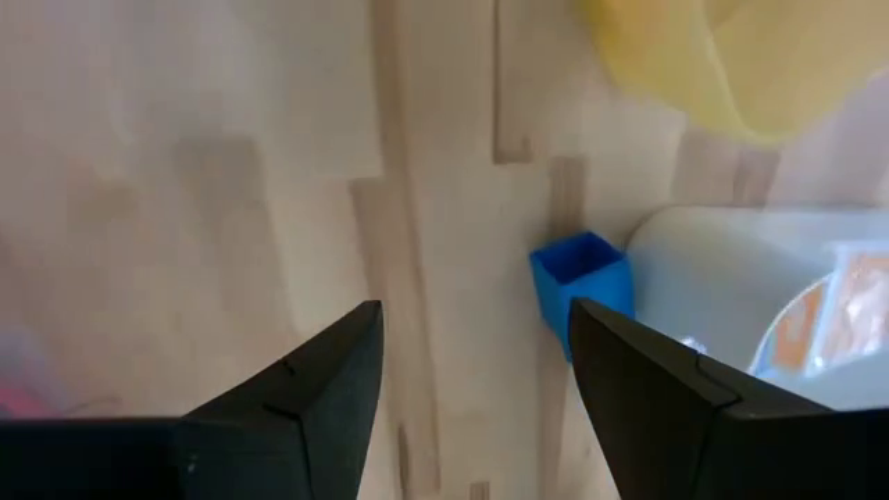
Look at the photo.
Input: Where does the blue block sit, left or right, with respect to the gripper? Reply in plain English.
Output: Looks like right.
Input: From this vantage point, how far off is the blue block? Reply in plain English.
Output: 0.191 m from the camera.
